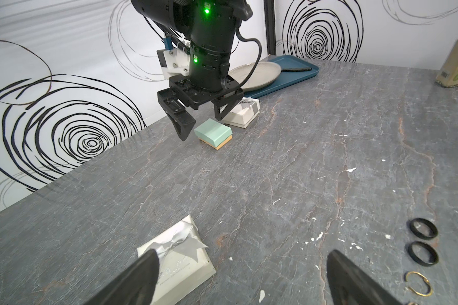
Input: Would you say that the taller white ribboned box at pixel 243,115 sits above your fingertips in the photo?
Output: Yes
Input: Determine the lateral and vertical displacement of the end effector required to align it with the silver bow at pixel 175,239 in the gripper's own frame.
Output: Left by 8 cm, then down by 10 cm
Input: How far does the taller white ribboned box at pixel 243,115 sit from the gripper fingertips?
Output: Around 34 cm
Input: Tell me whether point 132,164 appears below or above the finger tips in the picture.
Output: Above
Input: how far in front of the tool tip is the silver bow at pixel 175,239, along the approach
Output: Around 9 cm
